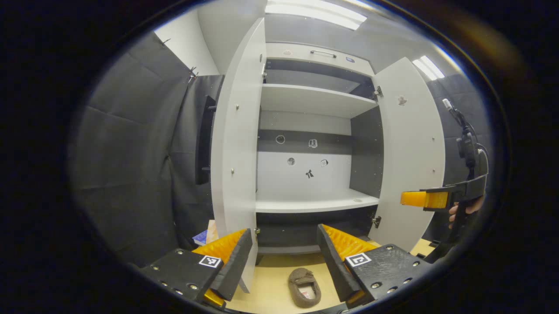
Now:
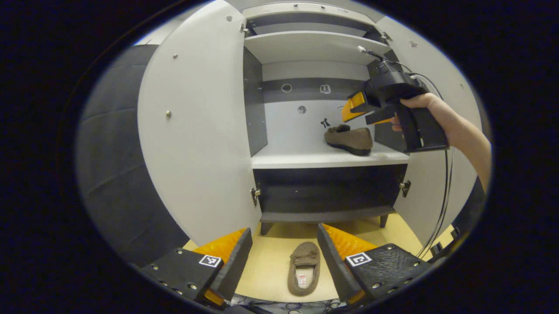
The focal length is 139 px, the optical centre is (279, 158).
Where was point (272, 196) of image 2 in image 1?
[260, 234]
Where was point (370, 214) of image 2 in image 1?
hidden
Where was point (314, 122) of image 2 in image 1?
[300, 173]
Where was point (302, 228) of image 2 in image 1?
[290, 261]
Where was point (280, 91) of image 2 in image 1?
[274, 142]
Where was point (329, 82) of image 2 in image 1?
[317, 137]
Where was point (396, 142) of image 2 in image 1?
[370, 188]
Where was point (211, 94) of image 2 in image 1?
[246, 152]
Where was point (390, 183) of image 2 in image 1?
[363, 220]
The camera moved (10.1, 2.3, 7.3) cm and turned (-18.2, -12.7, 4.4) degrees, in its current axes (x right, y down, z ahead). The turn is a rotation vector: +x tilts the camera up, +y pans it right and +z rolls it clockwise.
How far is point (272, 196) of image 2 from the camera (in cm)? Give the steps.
Match in image 1: (260, 234)
Lens distortion: too large to triangulate
Depth by eye ≈ 55.9 cm
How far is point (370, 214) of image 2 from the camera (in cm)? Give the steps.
Match in image 1: hidden, so can't triangulate
Depth by eye ≈ 37.5 cm
